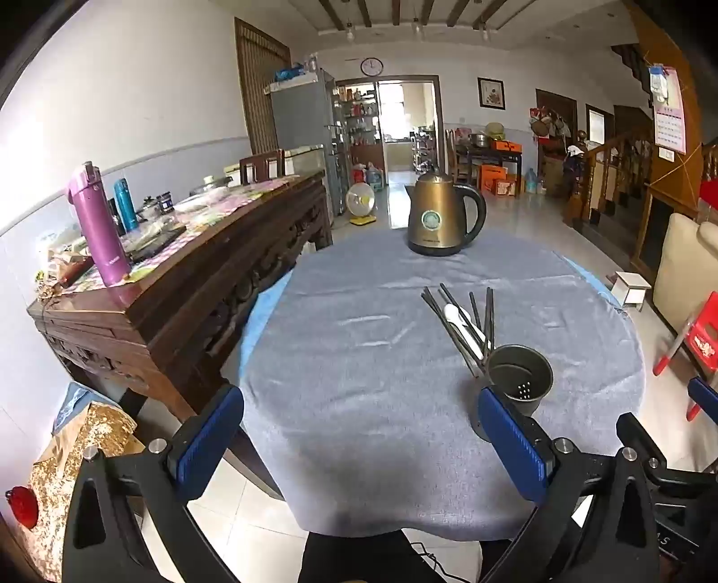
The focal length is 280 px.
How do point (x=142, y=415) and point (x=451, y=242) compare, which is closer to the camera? point (x=451, y=242)
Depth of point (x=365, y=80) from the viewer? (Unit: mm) 3291 millimeters
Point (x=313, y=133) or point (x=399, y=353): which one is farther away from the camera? point (x=313, y=133)
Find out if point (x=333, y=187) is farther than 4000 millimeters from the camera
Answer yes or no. no
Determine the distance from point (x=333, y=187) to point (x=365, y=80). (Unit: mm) 2405 millimeters
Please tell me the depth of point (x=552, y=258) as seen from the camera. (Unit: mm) 628 millimeters
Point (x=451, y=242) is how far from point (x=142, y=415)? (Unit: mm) 1566 millimeters
